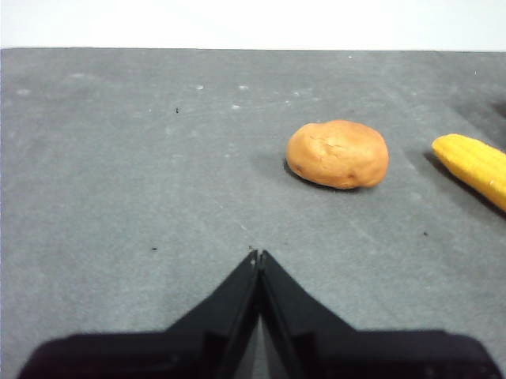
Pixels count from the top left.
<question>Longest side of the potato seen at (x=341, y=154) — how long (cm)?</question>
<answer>9.1 cm</answer>
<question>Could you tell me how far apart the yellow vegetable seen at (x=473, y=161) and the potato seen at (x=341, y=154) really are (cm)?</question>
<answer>13.3 cm</answer>
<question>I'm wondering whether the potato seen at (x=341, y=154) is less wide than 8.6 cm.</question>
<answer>Yes</answer>
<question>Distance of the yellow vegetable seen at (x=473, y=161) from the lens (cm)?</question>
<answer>33.7 cm</answer>
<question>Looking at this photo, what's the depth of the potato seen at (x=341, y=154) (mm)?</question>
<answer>307 mm</answer>
